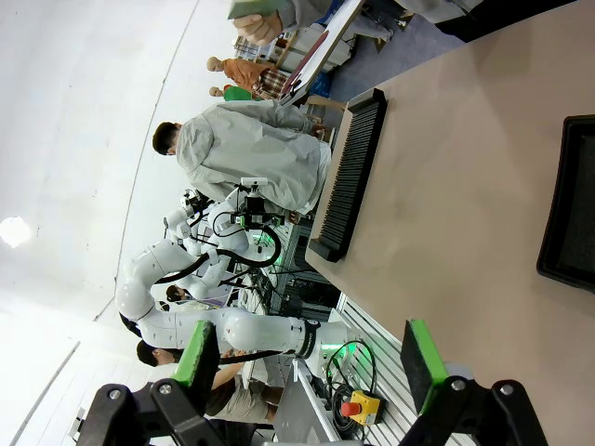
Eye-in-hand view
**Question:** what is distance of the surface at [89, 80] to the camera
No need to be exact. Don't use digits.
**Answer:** three hundred eighty-eight centimetres

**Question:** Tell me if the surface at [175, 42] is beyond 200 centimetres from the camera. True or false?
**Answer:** true

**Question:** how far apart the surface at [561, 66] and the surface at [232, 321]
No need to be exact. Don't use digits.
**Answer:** ninety-five centimetres

